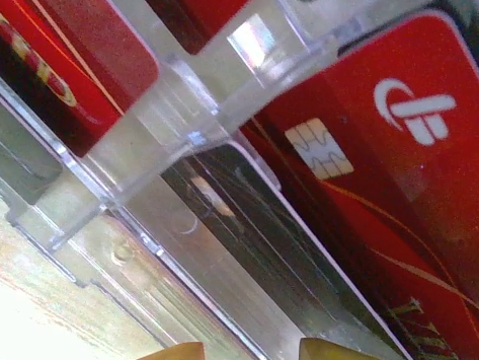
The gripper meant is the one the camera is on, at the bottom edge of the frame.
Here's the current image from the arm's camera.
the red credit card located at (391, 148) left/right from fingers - right 1.9 centimeters
